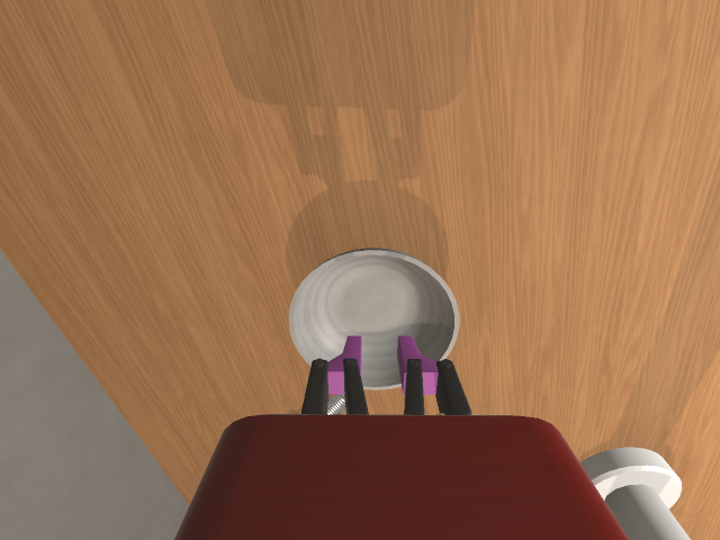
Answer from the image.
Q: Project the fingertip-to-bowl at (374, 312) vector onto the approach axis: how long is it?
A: 6.0 centimetres
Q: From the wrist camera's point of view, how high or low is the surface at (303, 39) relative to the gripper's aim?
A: 15.2 centimetres up
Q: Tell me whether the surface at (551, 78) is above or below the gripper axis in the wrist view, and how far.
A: 13.4 centimetres up
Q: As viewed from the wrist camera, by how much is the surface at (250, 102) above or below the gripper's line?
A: 12.3 centimetres up
